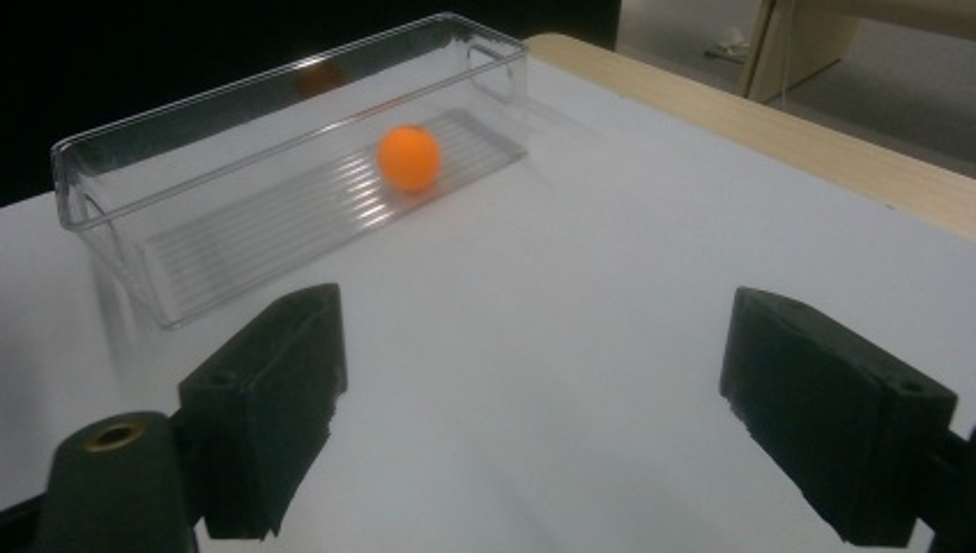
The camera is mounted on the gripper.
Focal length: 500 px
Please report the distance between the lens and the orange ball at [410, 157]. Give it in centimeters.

Around 29.4 cm

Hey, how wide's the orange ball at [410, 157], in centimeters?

Around 3.7 cm

